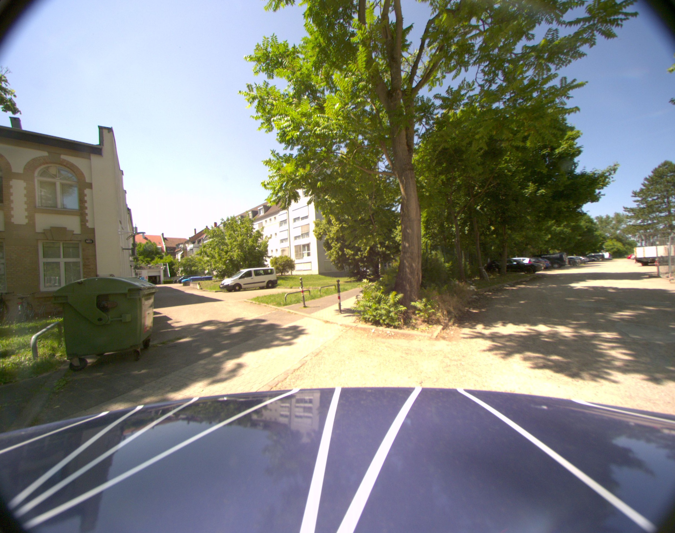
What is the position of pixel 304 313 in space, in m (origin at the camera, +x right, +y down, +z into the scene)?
(-1.20, 1.53, 8.21)

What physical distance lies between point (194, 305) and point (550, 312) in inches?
560

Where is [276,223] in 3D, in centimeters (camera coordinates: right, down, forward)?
(-1189, -860, 4524)

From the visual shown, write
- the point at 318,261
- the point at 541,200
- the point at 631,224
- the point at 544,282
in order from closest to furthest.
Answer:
the point at 541,200 < the point at 544,282 < the point at 318,261 < the point at 631,224

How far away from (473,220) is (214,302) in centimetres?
1508

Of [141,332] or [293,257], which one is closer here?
[141,332]

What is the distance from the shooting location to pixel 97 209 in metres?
11.2

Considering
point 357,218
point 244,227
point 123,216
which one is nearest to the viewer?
point 357,218

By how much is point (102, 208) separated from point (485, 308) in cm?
1695

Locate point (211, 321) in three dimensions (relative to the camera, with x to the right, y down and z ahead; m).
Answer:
(-4.22, 1.73, 7.83)

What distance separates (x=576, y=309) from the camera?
698cm

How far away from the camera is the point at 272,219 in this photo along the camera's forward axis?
46016mm

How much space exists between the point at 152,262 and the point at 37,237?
6957 cm

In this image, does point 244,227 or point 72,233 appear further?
point 244,227

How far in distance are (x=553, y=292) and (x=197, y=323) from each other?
548 inches

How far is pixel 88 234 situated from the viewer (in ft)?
36.4

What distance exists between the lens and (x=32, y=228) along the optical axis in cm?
1006

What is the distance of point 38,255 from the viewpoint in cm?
1027

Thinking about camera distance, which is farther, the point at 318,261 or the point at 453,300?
the point at 318,261

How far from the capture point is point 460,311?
6671mm

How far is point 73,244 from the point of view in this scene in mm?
10962

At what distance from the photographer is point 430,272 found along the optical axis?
8173mm

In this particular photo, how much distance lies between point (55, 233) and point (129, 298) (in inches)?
447
